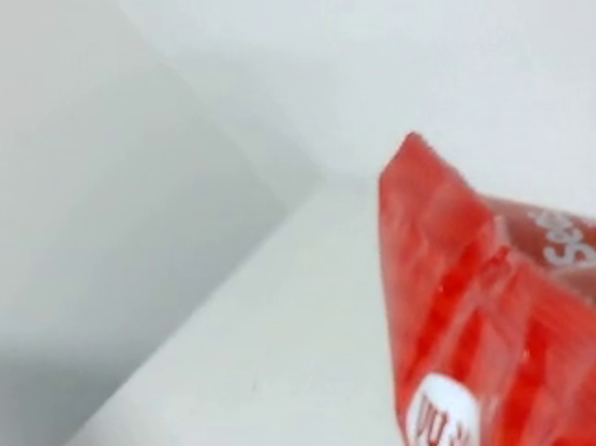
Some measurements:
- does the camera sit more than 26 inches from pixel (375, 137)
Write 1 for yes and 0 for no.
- 1
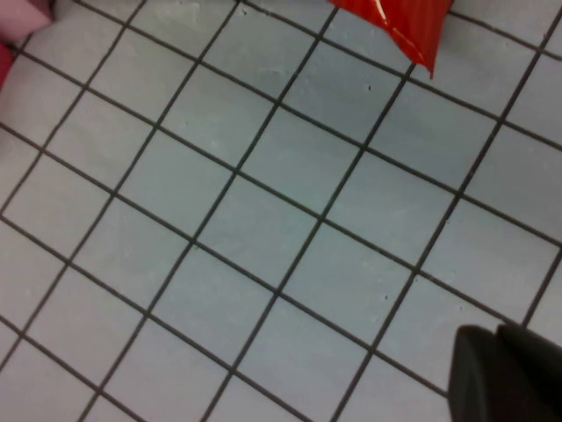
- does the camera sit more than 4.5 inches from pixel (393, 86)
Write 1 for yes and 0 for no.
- 1
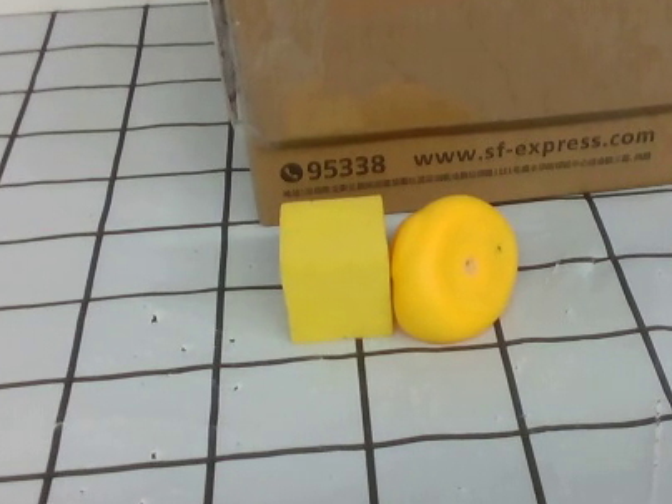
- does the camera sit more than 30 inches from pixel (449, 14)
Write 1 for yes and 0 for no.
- 0
